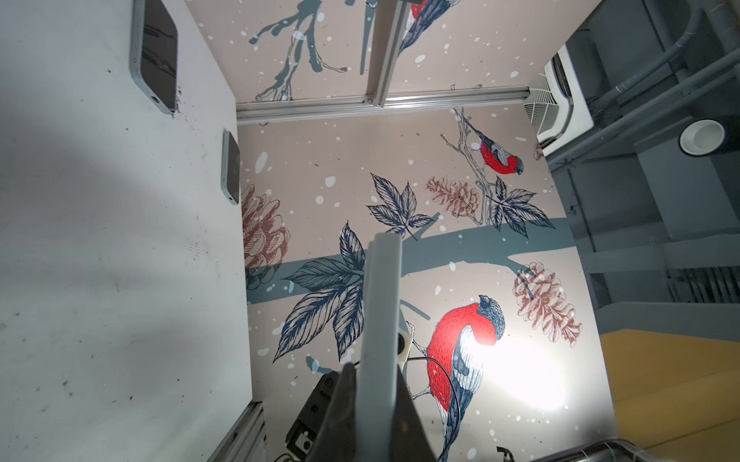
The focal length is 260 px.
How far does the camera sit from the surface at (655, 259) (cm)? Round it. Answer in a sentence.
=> The camera is 167 centimetres from the surface at (655, 259).
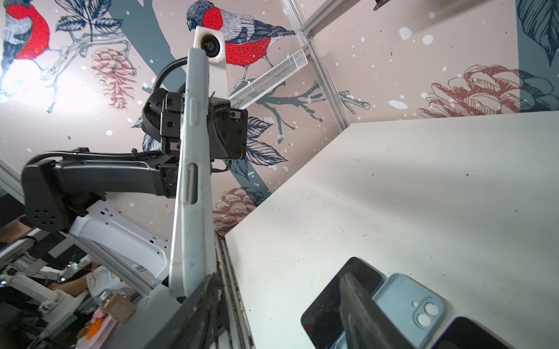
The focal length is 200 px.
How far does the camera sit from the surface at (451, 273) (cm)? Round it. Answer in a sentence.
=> The camera is 28 centimetres from the surface at (451, 273).
